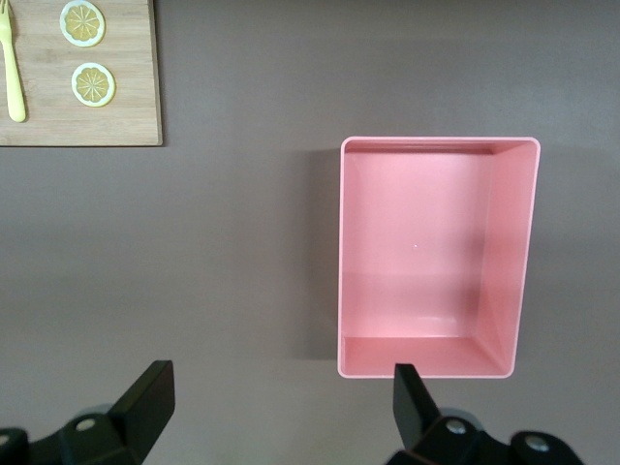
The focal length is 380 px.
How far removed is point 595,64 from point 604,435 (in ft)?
1.961

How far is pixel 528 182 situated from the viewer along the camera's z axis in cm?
45.9

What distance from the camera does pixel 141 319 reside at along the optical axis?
1.974ft

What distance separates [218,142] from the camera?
545mm

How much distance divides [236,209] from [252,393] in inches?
12.25

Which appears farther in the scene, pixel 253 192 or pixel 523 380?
pixel 523 380

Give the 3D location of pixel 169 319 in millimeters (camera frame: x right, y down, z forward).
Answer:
(-231, 137, 601)

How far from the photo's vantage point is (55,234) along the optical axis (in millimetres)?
574

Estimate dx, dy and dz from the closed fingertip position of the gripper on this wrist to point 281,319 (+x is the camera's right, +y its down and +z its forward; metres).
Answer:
(-0.039, 0.076, 0.435)

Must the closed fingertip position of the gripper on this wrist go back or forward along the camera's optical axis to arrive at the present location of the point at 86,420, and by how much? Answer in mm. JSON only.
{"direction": "back", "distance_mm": 59}

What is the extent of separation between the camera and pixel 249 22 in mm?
512

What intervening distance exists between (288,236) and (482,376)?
1.096 feet

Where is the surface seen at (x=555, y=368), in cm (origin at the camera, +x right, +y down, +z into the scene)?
(39.9, 22.1, 60.9)

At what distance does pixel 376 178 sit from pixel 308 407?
395mm

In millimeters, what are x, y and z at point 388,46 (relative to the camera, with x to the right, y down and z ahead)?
(106, -260, 516)

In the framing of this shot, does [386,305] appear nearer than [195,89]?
No

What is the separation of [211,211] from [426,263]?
0.338 metres

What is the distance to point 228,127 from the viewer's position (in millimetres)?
541

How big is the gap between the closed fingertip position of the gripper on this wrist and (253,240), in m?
0.420

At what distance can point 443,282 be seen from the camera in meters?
0.584

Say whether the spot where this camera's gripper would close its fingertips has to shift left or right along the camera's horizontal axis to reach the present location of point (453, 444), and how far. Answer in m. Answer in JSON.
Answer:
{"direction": "right", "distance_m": 0.048}

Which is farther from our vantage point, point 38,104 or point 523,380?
point 523,380

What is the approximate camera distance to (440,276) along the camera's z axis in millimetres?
582

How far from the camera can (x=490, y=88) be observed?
52.5 cm

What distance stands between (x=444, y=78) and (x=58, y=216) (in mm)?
606
